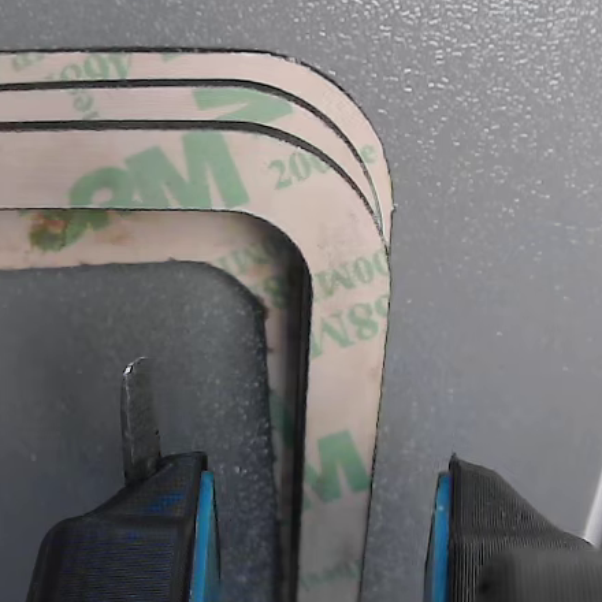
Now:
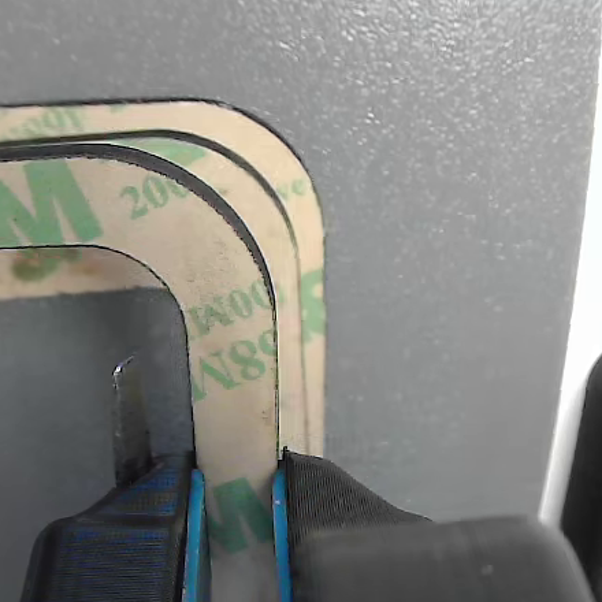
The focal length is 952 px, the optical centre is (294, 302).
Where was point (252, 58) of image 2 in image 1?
[317, 8]
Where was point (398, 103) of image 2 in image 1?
[475, 68]
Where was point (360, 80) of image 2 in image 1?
[435, 41]
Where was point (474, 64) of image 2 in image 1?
[556, 32]
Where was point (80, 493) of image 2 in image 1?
[94, 488]
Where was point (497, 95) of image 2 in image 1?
[579, 66]
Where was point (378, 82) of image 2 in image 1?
[454, 44]
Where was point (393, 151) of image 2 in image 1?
[466, 120]
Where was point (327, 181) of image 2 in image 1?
[393, 149]
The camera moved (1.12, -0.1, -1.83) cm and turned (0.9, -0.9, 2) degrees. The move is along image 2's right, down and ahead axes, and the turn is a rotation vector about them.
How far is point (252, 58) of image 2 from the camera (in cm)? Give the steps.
Match in image 1: (317, 8)
Lens distortion: too large to triangulate
Estimated depth ≈ 15.4 cm
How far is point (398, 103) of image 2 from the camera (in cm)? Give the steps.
Match in image 1: (475, 68)
Lens distortion: too large to triangulate
Estimated depth ≈ 16.0 cm
